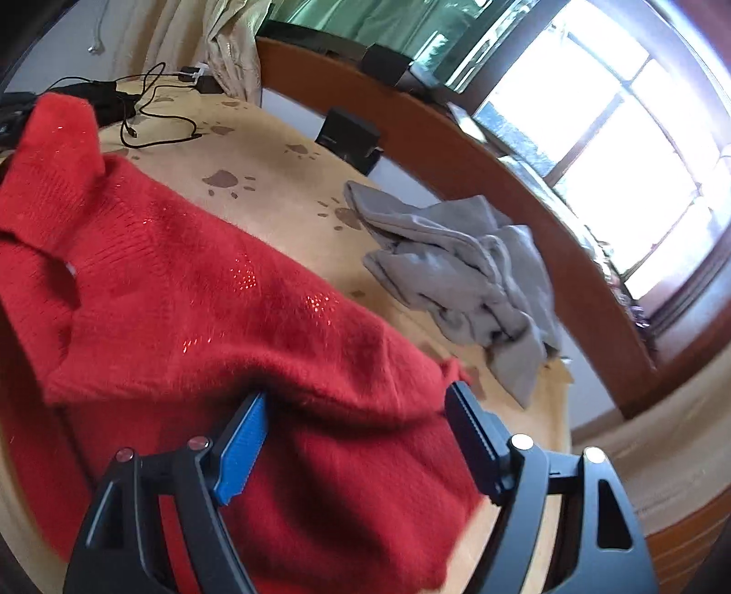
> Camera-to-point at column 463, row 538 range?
Maybe 15.3 cm.
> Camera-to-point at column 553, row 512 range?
Maybe 20.0 cm.
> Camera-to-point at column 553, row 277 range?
Maybe 37.1 cm.
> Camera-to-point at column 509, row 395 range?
Maybe 28.2 cm.
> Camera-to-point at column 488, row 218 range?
Maybe 30.3 cm.
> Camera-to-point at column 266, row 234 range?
Maybe 24.4 cm.
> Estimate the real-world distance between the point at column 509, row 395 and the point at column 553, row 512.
The distance is about 16.3 cm.
